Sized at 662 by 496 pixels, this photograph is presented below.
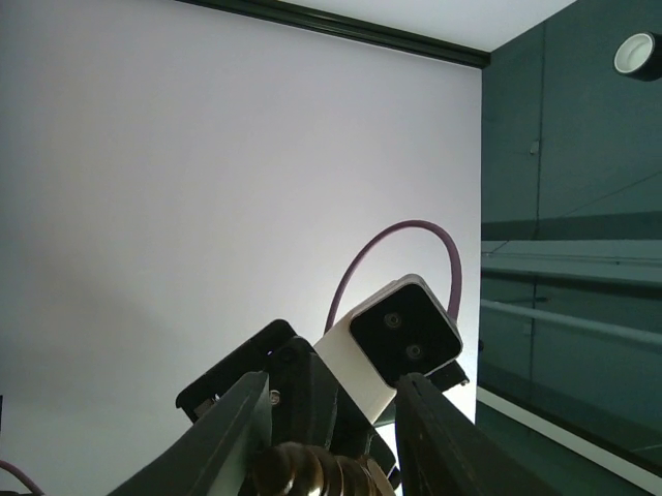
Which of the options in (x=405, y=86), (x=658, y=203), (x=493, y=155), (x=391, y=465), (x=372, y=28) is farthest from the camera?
(x=493, y=155)

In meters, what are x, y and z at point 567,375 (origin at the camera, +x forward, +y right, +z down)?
(2.681, 1.603, 0.846)

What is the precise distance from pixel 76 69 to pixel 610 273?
272.4 cm

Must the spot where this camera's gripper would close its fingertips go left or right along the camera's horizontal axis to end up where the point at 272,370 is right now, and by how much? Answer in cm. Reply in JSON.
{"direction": "left", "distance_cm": 2.7}

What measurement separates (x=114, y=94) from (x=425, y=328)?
29.30 inches

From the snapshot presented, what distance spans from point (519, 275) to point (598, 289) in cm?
60.2

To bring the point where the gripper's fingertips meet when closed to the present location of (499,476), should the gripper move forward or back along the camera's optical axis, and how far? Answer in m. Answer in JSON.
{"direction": "back", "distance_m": 0.044}

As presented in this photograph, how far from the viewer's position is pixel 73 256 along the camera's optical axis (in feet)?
2.266

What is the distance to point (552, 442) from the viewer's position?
8.287 feet

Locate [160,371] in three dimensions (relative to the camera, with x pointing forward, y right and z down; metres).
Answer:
(0.737, -0.306, 0.224)

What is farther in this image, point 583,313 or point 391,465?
point 583,313

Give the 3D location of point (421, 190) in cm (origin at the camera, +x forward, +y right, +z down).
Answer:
(91.0, 21.1, -13.2)

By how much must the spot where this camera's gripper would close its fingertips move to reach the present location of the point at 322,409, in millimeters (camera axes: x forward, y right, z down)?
(56, -3, 25)

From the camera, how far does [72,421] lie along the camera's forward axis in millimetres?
690

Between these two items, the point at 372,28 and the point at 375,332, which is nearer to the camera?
the point at 375,332

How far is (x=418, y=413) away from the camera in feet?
0.232

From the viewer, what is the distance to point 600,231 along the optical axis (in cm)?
241.9

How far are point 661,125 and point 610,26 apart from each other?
69.5 centimetres

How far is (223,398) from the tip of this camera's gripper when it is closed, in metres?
0.030

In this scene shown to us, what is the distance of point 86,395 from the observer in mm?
696

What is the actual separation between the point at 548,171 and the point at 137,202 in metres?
2.772

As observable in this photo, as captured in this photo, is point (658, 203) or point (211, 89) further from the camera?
point (658, 203)

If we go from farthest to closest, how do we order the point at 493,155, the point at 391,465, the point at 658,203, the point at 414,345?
the point at 493,155, the point at 658,203, the point at 414,345, the point at 391,465

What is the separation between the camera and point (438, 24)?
0.820 metres

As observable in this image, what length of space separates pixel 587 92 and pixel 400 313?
9.652 feet

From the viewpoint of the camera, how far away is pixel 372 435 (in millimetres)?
179

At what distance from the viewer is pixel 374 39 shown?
85.7 cm
